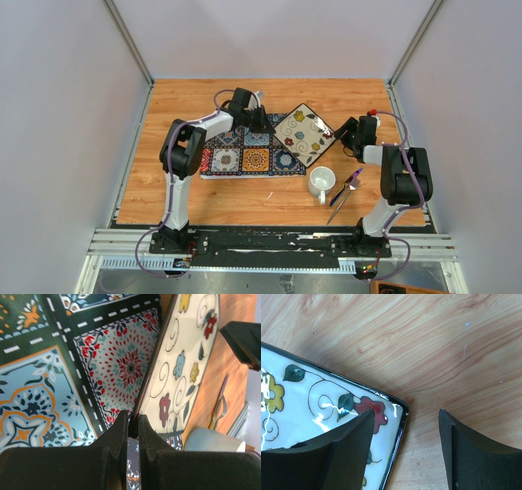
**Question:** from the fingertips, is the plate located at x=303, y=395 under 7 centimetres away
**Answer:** Nope.

